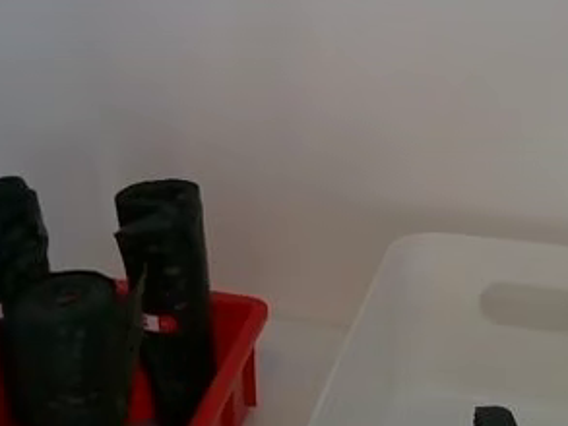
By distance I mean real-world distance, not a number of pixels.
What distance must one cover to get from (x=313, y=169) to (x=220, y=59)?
10.4 cm

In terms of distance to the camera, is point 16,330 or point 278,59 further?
point 278,59

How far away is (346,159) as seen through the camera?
0.552 m

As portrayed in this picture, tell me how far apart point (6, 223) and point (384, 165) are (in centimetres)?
25.8

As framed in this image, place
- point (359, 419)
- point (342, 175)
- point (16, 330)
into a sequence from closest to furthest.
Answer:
1. point (16, 330)
2. point (359, 419)
3. point (342, 175)

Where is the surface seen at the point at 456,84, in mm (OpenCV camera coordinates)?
(116, -87, 509)

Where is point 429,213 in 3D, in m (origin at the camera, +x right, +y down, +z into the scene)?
(0.105, 0.001, 0.551)

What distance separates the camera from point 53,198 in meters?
0.630

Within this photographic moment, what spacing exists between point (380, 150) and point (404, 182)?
0.097 feet

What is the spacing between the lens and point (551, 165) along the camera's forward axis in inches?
20.19

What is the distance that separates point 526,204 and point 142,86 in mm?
291

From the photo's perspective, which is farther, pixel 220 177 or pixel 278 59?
pixel 220 177

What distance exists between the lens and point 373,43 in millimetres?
513

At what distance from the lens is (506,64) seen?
0.495 metres

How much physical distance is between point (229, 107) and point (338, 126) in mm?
81

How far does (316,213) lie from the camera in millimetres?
575

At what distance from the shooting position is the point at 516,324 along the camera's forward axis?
0.489m

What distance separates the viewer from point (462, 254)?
0.484m

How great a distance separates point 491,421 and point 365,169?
15.72 inches

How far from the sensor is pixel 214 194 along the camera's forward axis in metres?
0.591

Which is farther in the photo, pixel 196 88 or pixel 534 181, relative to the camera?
pixel 196 88

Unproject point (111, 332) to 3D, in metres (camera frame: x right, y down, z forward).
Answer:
(-0.071, 0.049, 0.318)

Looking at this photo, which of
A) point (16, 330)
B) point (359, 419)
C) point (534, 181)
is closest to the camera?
point (16, 330)
